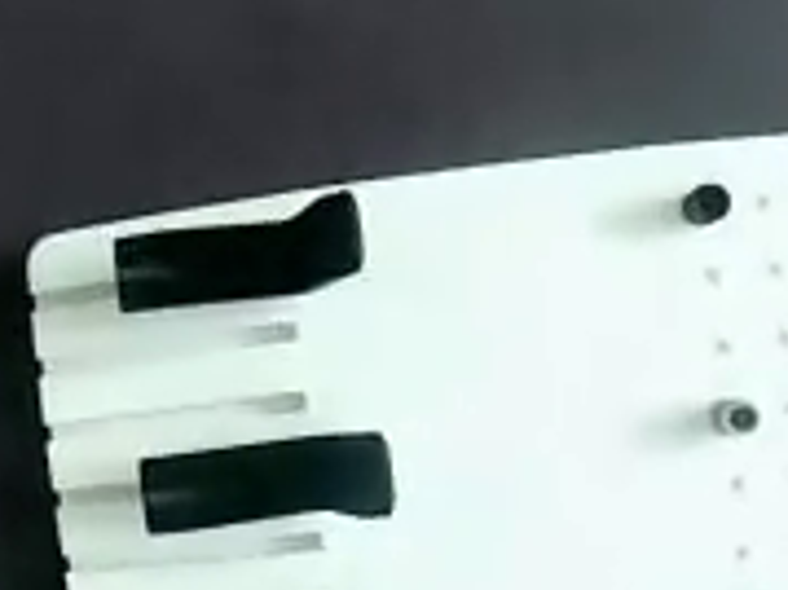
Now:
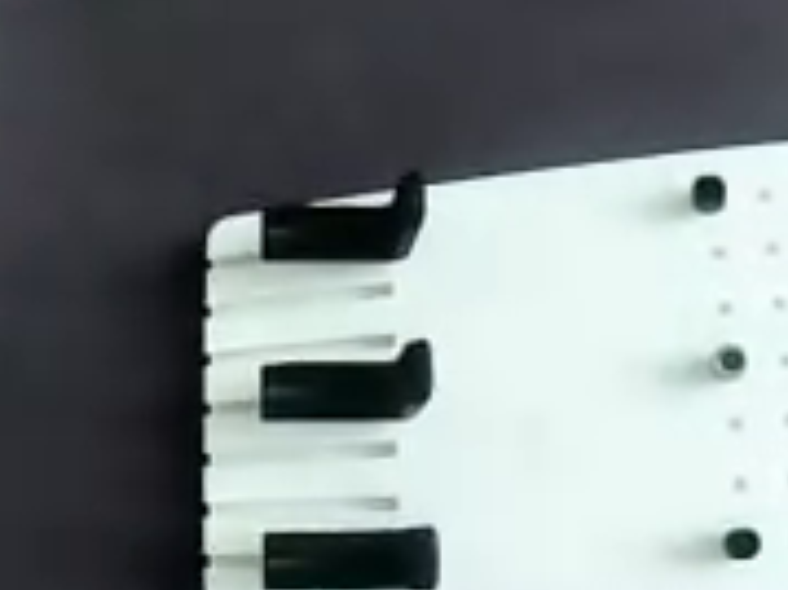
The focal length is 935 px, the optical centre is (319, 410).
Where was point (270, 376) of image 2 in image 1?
[153, 473]
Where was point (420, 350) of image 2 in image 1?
[370, 445]
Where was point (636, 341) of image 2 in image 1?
[628, 392]
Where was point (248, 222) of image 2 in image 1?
[91, 243]
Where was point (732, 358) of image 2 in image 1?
[741, 413]
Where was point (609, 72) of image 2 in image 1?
[563, 32]
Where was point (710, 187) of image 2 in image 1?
[710, 196]
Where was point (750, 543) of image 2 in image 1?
out of view
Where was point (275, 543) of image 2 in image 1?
out of view
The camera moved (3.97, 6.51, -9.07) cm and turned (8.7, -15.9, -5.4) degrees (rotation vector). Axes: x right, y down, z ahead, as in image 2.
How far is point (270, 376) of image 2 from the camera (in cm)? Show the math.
In image 1: (153, 473)
Lens distortion: small
Corrected for the turn = (153, 473) rotated by (-8.7, 15.9, 5.4) degrees = (402, 613)
Shift in y = 613 - 376 = 237 px
Pixels from centre = 613 - 410 = 203 px
Depth = (focal length * move down - pixels from centre * move ahead) / shift = (935 * 6.51 - 203 * (-9.07)) / 237 = (6086.85 - (-1841.21)) / 237 = 7928.06 / 237 = 33.5 cm
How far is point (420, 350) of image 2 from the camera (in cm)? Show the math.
In image 1: (370, 445)
Lens distortion: small
Corrected for the turn = (370, 445) rotated by (-8.7, 15.9, 5.4) degrees = (634, 614)
Shift in y = 614 - 350 = 264 px
Pixels from centre = 614 - 410 = 204 px
Depth = (focal length * move down - pixels from centre * move ahead) / shift = (935 * 6.51 - 204 * (-9.07)) / 264 = (6086.85 - (-1850.28)) / 264 = 7937.13 / 264 = 30.1 cm
